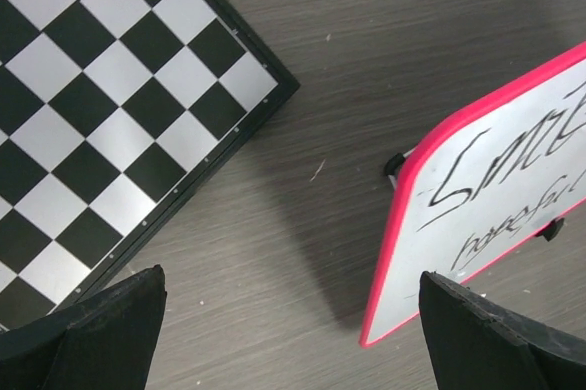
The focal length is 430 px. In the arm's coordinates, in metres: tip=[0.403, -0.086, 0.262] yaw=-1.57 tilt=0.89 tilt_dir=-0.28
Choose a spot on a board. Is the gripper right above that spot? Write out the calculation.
Board: pixel (540, 143)
Going straight down, the gripper lands at: (206, 238)
Error right in the image ≈ 0.159 m
Error up in the image ≈ 0.060 m
Image right, in the arm's axes = (cos(yaw), sin(yaw)) = (cos(-1.57), sin(-1.57)) = (0.001, -1.000)
Image up, in the arm's axes = (-sin(yaw), cos(yaw)) = (1.000, 0.001)
Move = error right × image right + error up × image up = 0.159 × (0.001, -1.000) + 0.060 × (1.000, 0.001) = (0.060, -0.159) m
New position = tip + move = (0.403, -0.086) + (0.060, -0.159) = (0.463, -0.245) m
Length of the move = √(0.060² + (-0.159)²) = 0.170 m
Lined up (within 0.02 m)? 0.170 ≥ 0.02, so no
